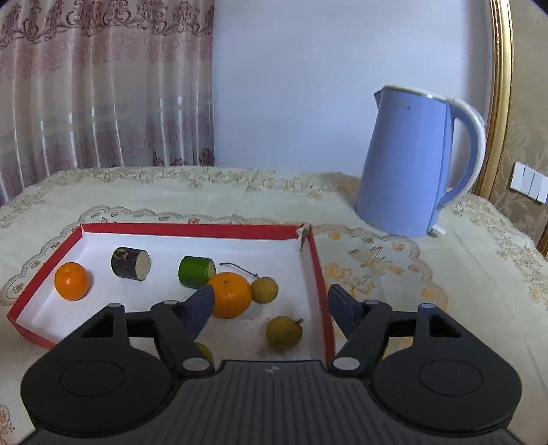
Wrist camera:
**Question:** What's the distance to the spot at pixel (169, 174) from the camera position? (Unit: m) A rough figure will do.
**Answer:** Close to 0.55 m.

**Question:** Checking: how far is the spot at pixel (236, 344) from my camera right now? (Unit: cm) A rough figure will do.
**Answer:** That's 20 cm.

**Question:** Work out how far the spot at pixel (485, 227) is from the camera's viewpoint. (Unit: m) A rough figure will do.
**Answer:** I'd estimate 0.41 m.

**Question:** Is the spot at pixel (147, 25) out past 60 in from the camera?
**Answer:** No.

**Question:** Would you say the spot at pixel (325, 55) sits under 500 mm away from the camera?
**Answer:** No.

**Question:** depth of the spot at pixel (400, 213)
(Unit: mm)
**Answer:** I'd estimate 358 mm.

